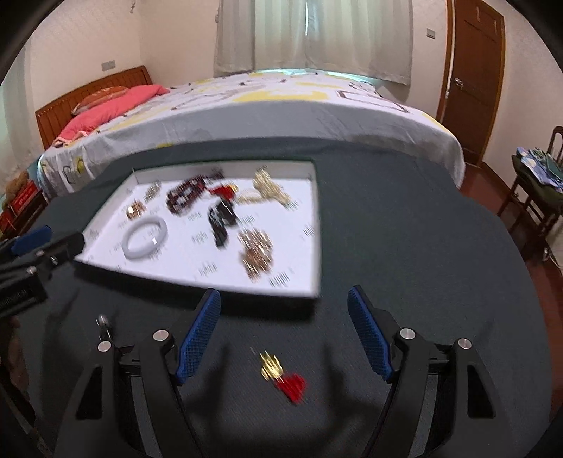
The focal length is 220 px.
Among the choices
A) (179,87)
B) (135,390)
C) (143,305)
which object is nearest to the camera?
(135,390)

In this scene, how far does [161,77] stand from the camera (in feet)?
4.79

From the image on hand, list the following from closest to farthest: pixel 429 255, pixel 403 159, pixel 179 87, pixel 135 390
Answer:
pixel 135 390 → pixel 429 255 → pixel 403 159 → pixel 179 87

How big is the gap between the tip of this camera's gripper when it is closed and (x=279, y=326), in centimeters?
5.3

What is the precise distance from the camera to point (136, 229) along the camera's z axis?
24.3 centimetres

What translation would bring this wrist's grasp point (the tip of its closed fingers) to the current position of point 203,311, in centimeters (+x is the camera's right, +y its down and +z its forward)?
(-3.9, -0.2, -3.9)

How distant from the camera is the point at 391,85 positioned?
133.6cm

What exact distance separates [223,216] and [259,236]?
0.203 feet

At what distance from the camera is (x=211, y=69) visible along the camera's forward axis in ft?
4.75

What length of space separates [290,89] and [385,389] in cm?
75.9

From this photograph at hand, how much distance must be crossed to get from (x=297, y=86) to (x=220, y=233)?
2.400ft

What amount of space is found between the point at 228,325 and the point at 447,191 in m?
0.42

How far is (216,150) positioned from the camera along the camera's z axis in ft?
1.42

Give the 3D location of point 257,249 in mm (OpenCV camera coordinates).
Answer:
(-26, 13, 205)

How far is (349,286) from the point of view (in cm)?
19.0

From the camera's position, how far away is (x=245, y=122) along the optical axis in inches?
18.42

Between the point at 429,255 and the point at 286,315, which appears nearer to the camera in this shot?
the point at 286,315

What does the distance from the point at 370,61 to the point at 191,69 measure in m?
1.58

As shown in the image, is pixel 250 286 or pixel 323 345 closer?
pixel 323 345

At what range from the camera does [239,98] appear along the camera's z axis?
516 mm

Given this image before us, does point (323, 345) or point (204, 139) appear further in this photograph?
point (204, 139)

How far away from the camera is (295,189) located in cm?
29.2

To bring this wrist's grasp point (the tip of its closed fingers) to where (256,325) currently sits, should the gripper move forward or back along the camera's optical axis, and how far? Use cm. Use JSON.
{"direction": "forward", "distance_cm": 3.8}

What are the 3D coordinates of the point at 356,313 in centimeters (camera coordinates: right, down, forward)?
(3.6, 3.9, 9.9)

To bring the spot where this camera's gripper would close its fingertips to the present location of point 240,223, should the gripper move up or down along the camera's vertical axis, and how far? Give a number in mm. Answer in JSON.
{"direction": "up", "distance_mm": 52}

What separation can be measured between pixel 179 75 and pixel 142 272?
2.21m

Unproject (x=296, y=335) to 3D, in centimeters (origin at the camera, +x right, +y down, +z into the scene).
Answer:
(1.0, 7.9, 16.0)
